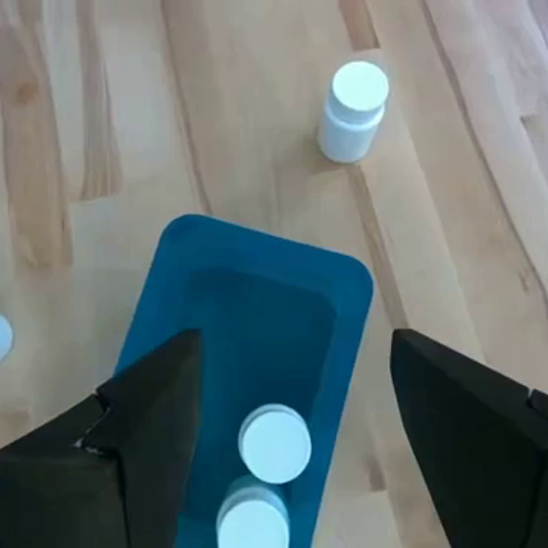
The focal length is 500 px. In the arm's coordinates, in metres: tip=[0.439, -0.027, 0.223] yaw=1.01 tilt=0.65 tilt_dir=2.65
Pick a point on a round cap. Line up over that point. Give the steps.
Round cap: pixel (274, 436)
Where the gripper would land: (296, 399)
Offset right in the picture ≈ -0.013 m
Offset up in the picture ≈ -0.021 m
Picture right, in the arm's axes = (cos(yaw), sin(yaw)) = (cos(1.01), sin(1.01)) = (0.532, 0.847)
Picture up, in the arm's axes = (-sin(yaw), cos(yaw)) = (-0.847, 0.532)
Move = offset right × picture right + offset up × picture up = -0.013 × (0.532, 0.847) + (-0.021) × (-0.847, 0.532) = (0.011, -0.022) m
Target = tip + move = (0.439, -0.027) + (0.011, -0.022) = (0.450, -0.049) m
Length of the move = √(0.011² + (-0.022)²) = 0.025 m
Lined up to begin with (within 0.02 m)? 0.025 ≥ 0.02, so no
